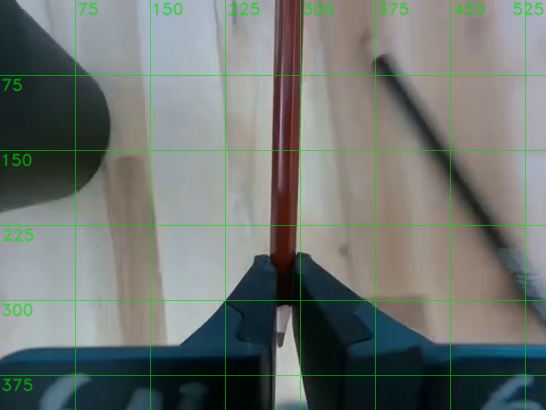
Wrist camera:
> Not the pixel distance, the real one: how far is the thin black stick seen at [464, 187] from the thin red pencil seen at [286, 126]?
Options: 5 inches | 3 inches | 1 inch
5 inches
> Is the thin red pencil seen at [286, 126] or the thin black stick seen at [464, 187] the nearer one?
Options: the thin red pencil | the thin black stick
the thin red pencil
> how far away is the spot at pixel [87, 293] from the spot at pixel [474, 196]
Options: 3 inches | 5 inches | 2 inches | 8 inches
8 inches
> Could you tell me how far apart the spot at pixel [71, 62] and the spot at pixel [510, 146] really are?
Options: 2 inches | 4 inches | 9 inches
9 inches
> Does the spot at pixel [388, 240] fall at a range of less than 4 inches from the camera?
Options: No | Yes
No
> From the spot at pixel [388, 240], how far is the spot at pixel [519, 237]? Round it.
2 inches.
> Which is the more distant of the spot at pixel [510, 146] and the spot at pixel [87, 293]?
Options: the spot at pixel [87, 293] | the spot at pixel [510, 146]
the spot at pixel [87, 293]
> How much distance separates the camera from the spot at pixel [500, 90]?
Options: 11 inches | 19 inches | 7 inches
7 inches
